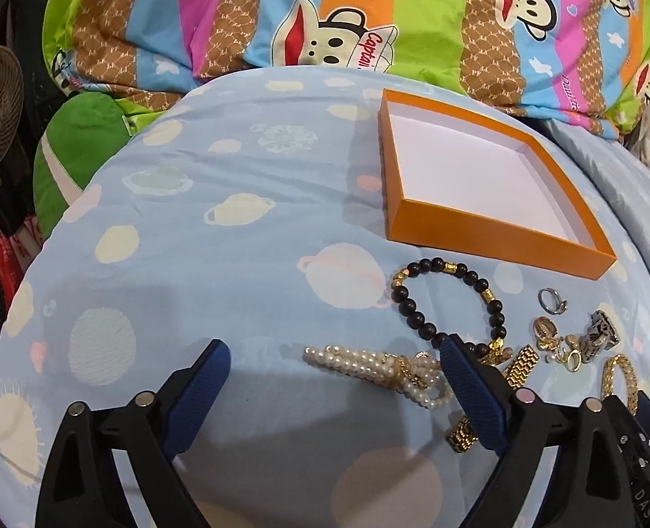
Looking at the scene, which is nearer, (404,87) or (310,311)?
(310,311)

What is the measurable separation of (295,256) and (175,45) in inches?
20.83

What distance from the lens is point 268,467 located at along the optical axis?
8.7 cm

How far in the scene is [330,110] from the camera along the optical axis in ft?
0.874

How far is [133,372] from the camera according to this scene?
0.334 ft

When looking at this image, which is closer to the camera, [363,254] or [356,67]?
[363,254]

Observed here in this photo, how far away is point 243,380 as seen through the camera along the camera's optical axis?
109 mm

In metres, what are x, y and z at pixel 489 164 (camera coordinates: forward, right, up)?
(0.237, 0.168, 0.102)

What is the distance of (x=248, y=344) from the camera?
0.389 feet

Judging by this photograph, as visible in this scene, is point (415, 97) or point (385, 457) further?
point (415, 97)

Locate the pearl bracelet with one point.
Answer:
(377,370)

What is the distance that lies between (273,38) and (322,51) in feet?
0.297

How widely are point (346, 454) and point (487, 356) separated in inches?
3.22

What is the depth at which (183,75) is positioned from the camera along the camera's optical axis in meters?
0.391

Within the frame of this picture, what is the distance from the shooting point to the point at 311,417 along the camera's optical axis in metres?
0.102

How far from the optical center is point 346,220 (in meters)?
0.169

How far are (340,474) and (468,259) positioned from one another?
137 mm

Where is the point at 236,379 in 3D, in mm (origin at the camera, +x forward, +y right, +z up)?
(109, -38, -50)
